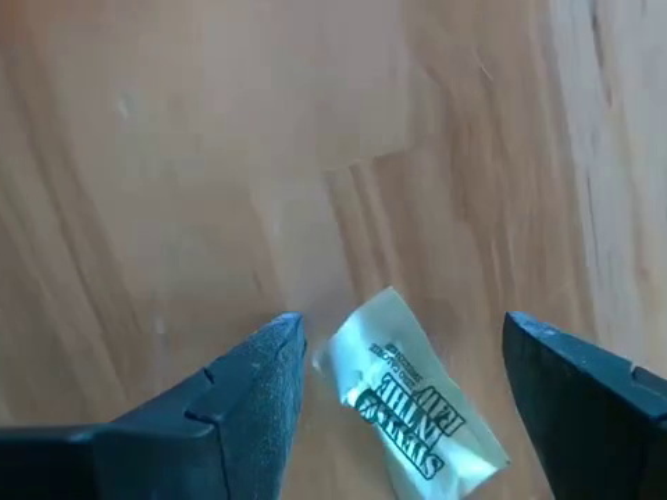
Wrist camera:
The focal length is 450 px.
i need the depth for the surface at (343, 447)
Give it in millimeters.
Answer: 119
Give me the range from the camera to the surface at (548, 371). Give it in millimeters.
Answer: 81
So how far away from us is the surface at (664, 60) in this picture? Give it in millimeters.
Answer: 108
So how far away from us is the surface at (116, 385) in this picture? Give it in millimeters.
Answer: 114
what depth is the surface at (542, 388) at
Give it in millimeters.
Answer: 84
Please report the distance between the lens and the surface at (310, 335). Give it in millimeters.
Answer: 115
